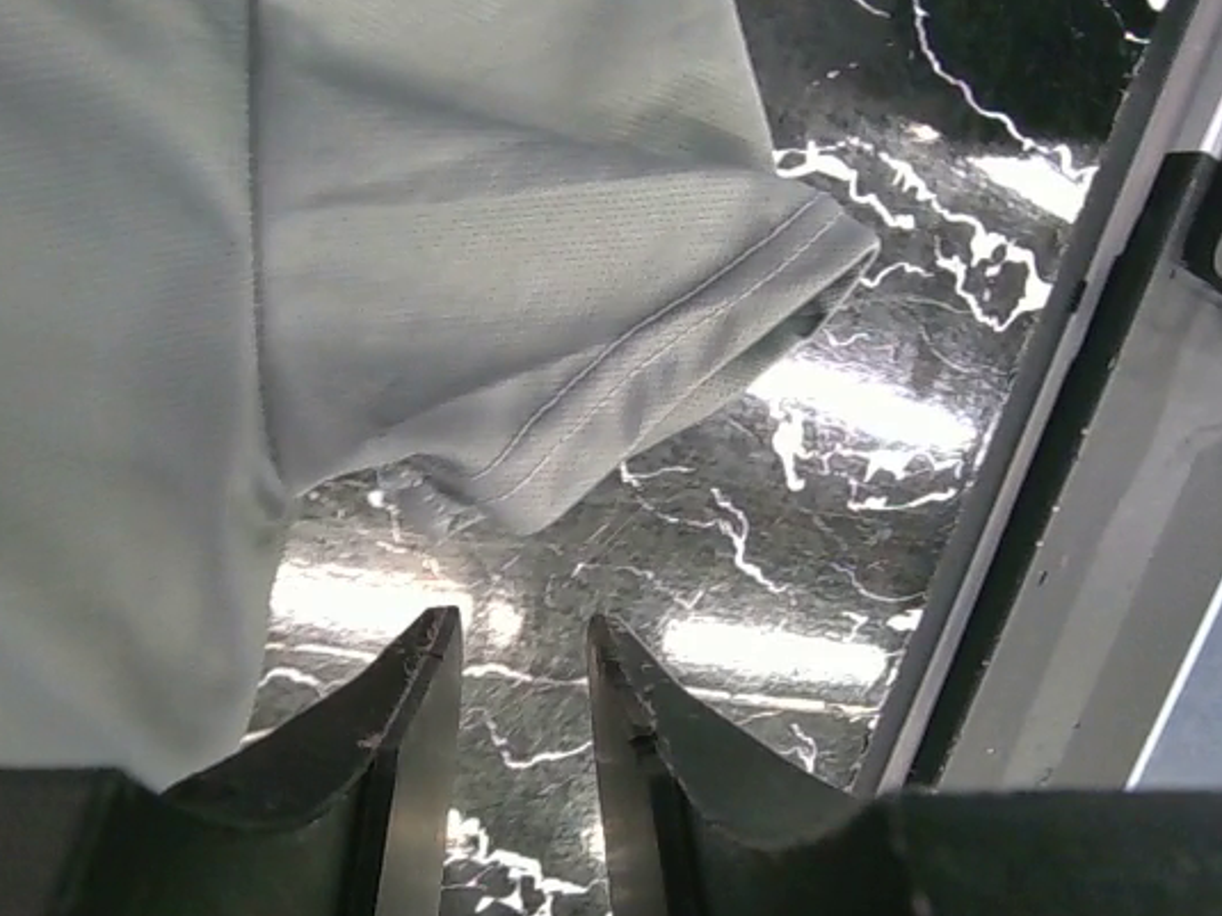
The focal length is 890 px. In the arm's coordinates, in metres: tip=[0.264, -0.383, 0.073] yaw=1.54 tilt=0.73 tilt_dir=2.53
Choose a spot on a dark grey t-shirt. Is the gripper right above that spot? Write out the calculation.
Dark grey t-shirt: pixel (33, 311)
Spot straight below the gripper: (411, 546)
Offset right in the image ~ -0.070 m
Offset up in the image ~ 0.052 m
Image right, in the arm's axes = (cos(yaw), sin(yaw)) = (cos(1.54), sin(1.54)) = (0.031, 1.000)
Image up, in the arm's axes = (-sin(yaw), cos(yaw)) = (-1.000, 0.031)
Move = offset right * image right + offset up * image up = -0.070 * (0.031, 1.000) + 0.052 * (-1.000, 0.031) = (-0.054, -0.068) m
Goal = tip + move = (0.264, -0.383) + (-0.054, -0.068) = (0.210, -0.451) m
Distance to move = sqrt((-0.054)**2 + (-0.068)**2) = 0.087 m
Lined up (within 0.02 m)? 0.087 >= 0.02, so no
